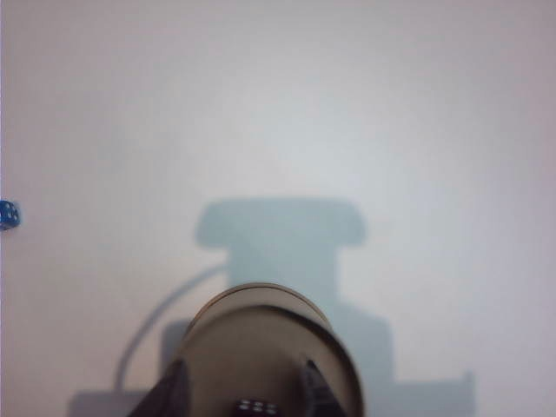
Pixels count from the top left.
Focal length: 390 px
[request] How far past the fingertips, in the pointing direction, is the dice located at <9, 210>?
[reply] 9.6 centimetres.
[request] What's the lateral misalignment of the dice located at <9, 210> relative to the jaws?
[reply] Maybe 12.4 centimetres left.
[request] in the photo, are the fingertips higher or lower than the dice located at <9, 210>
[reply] In the photo, the fingertips appear lower than the dice located at <9, 210>.
